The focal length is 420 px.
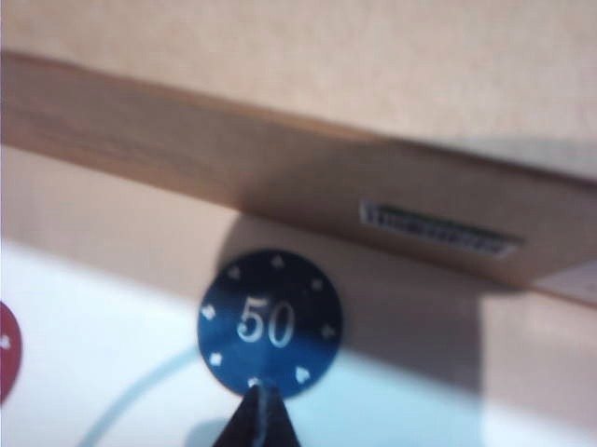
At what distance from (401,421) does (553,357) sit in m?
0.04

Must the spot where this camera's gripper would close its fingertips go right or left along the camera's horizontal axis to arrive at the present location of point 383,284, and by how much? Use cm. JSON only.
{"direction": "right", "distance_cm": 3.0}

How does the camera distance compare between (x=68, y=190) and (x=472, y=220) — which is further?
(x=68, y=190)

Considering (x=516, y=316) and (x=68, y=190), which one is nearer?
(x=516, y=316)

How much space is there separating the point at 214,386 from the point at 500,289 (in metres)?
0.08

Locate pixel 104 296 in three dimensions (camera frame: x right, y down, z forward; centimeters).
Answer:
(-5.7, 2.1, 12.2)

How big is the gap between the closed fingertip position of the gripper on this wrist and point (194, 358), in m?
0.03

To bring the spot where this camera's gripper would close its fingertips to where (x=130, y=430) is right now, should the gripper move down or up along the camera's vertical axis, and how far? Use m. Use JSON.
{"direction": "down", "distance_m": 0.018}

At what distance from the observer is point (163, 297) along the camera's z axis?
119 mm

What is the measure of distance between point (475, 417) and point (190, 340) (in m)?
0.07

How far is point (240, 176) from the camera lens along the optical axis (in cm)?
8.7

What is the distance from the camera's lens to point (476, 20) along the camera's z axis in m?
0.05

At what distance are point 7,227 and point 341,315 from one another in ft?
0.35

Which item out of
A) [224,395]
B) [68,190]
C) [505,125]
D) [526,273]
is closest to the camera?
[505,125]

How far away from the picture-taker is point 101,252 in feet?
0.41

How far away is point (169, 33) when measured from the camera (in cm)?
5.9

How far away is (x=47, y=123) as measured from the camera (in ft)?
0.31

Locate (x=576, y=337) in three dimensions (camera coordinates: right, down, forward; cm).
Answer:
(6.6, 2.8, 10.3)

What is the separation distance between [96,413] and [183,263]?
0.05 meters

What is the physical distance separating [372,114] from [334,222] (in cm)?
4.8

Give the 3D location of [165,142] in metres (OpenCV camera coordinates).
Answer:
(-0.026, -0.015, 0.081)

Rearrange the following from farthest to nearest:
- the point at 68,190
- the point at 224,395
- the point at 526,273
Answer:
the point at 68,190 → the point at 224,395 → the point at 526,273

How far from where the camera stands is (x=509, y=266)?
9.0 cm

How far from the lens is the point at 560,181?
0.160 feet

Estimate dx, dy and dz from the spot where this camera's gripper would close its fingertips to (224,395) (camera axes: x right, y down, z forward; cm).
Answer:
(-1.2, 0.8, 1.5)

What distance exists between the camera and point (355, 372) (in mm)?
108
